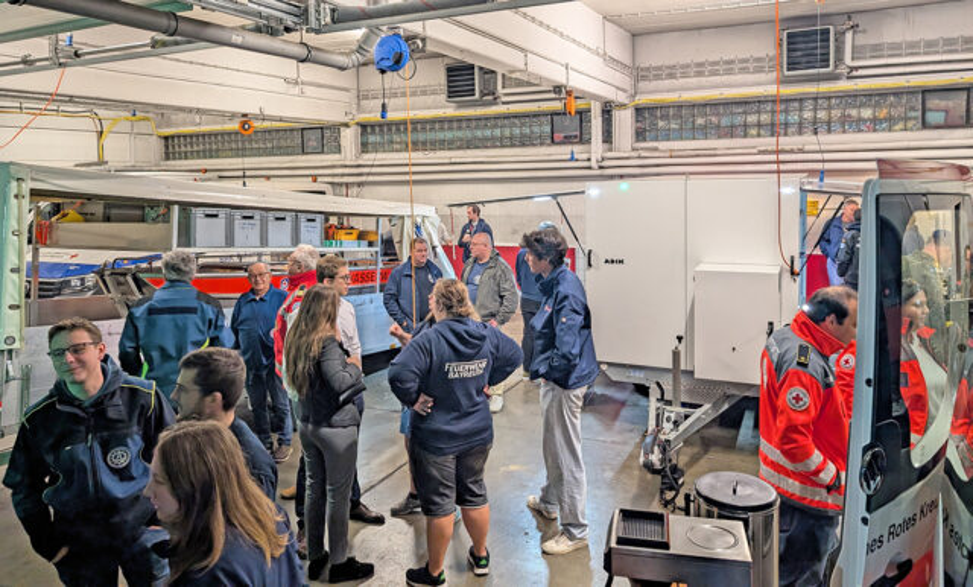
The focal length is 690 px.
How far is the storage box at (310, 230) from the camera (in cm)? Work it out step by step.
Edges: (313, 213), (313, 246)
Physical span ≈ 33.7 cm
Span in the image = 246 - 213 = 33 px
Depth = focal length × physical span / span in the image = 690 × 33.7 / 33 = 704.6 cm
